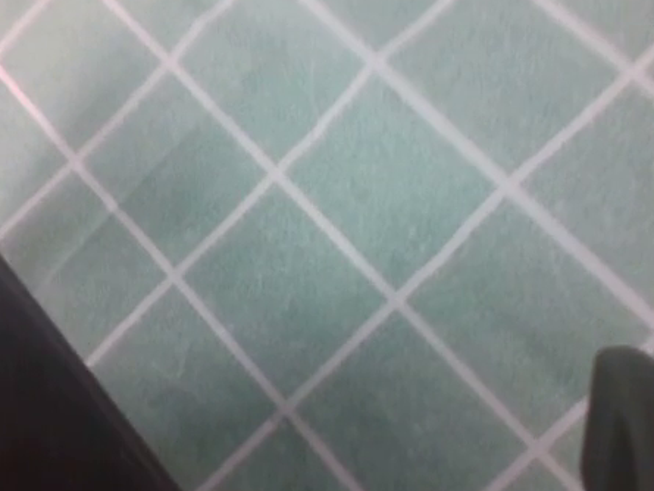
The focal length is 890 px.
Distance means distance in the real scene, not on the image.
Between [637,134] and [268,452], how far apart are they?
0.425ft

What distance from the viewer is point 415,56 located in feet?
0.82

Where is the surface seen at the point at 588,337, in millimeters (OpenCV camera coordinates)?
(68, 24, 232)

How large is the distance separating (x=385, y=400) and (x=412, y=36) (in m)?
0.10

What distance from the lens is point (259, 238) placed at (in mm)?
249

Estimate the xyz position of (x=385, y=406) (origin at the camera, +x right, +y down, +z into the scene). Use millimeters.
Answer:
(16, 43, 237)

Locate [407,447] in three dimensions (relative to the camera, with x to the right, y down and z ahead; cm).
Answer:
(2.1, 5.4, 23.7)

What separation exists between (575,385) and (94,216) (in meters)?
0.14

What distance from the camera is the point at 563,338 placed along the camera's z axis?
23.2cm

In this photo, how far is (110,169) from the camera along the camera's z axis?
10.42 inches

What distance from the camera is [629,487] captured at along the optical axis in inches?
3.86

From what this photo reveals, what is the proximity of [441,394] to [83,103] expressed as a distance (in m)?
0.14

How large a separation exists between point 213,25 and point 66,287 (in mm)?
89

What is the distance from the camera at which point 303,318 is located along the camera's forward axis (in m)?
0.24

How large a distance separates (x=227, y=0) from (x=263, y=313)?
0.311 feet

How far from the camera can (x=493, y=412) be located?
232 millimetres

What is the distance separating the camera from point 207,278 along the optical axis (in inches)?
9.89

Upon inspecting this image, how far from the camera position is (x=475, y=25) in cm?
25.1
